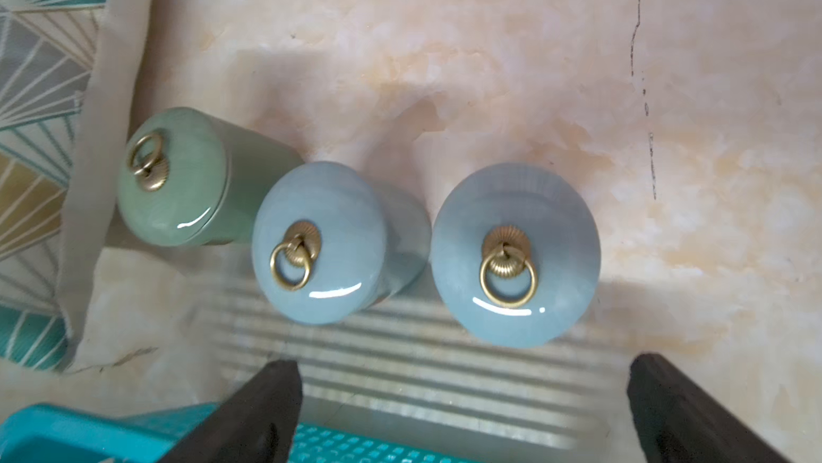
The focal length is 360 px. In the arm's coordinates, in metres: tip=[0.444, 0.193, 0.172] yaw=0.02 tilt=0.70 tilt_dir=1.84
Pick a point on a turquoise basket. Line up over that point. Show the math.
Turquoise basket: at (60, 459)
Going straight down, the gripper lands at: (495, 335)
Offset right in the picture: about -0.263 m
Offset up in the picture: about -0.079 m
Picture right, in the arm's axes = (cos(yaw), sin(yaw)) = (cos(0.02), sin(0.02)) = (1.000, 0.020)
Picture up, in the arm's axes = (-sin(yaw), cos(yaw)) = (-0.020, 1.000)
Move = offset right * picture right + offset up * picture up = -0.263 * (1.000, 0.020) + (-0.079) * (-0.020, 1.000) = (-0.261, -0.084) m
Target = tip + move = (0.444, 0.193) + (-0.261, -0.084) = (0.183, 0.109) m
Length of the move = sqrt((-0.261)^2 + (-0.084)^2) = 0.274 m
Already lined up (within 0.02 m)? 0.274 >= 0.02, so no
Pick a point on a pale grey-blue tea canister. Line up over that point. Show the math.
Pale grey-blue tea canister: at (339, 229)
Going straight down, the gripper lands at: (495, 335)
Offset right in the picture: about -0.079 m
Offset up in the picture: about 0.046 m
Picture right, in the arm's axes = (cos(yaw), sin(yaw)) = (cos(0.02), sin(0.02)) = (1.000, 0.020)
Picture up, in the arm's axes = (-sin(yaw), cos(yaw)) = (-0.020, 1.000)
Move = offset right * picture right + offset up * picture up = -0.079 * (1.000, 0.020) + 0.046 * (-0.020, 1.000) = (-0.080, 0.044) m
Target = tip + move = (0.444, 0.193) + (-0.080, 0.044) = (0.364, 0.237) m
Length of the move = sqrt((-0.080)^2 + 0.044^2) = 0.091 m
Already lined up (within 0.02 m)? 0.091 >= 0.02, so no
